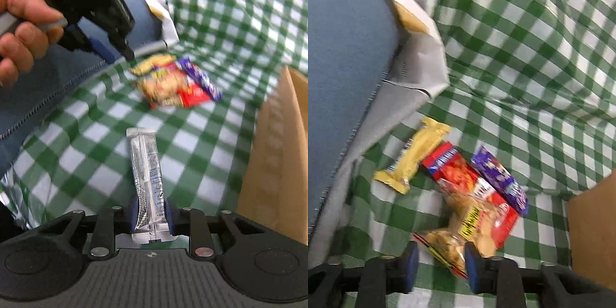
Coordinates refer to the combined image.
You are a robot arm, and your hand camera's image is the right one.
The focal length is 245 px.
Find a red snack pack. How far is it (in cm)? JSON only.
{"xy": [465, 174], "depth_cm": 31.3}
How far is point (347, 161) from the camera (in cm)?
25.1
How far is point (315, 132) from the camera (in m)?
0.144
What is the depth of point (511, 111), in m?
0.448
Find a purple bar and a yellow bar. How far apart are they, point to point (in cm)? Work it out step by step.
Purple bar: pixel (501, 178), depth ≈ 30.4 cm
Yellow bar: pixel (415, 156), depth ≈ 28.7 cm
Gap across the image ≈ 10.9 cm
Depth gap = 30.4 − 28.7 = 1.7 cm
Straight-line distance = √(gap across the image² + depth gap²) = √(10.9² + 1.7²) = 11.0 cm
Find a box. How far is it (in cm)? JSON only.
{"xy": [613, 231], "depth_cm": 26.4}
